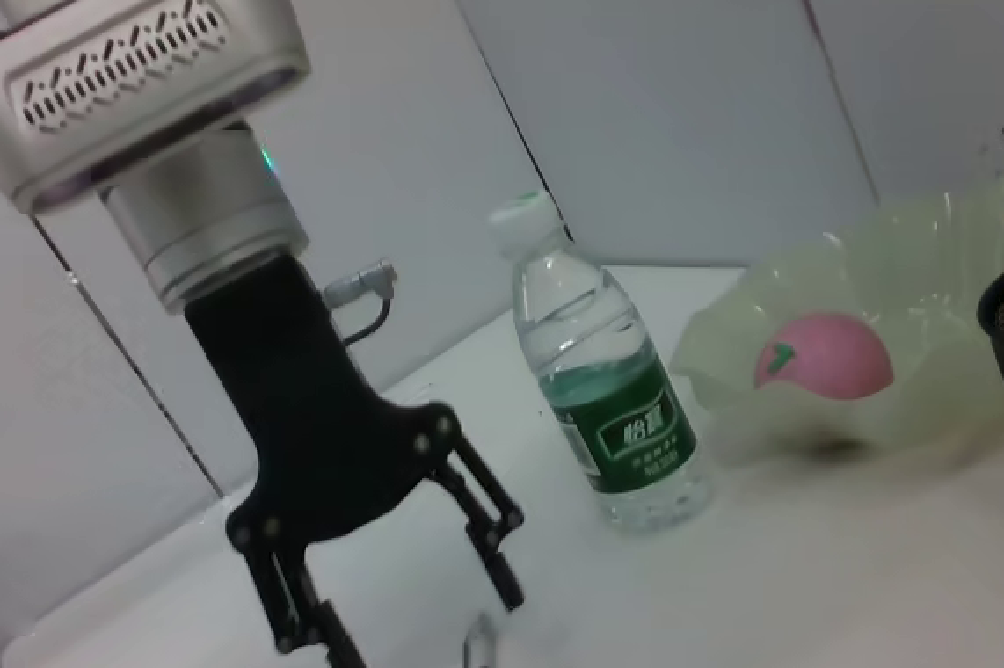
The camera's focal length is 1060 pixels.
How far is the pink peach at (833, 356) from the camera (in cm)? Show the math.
Actual size ≈ 6.0 cm
Edges: (760, 356), (888, 356)
Apparent size = 888 - 760 = 128 px
Depth = focal length · actual size / apparent size = 1060 · 6.0 / 128 = 49.7 cm
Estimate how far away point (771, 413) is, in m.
0.506
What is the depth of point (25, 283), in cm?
82.3
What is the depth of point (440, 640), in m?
0.546
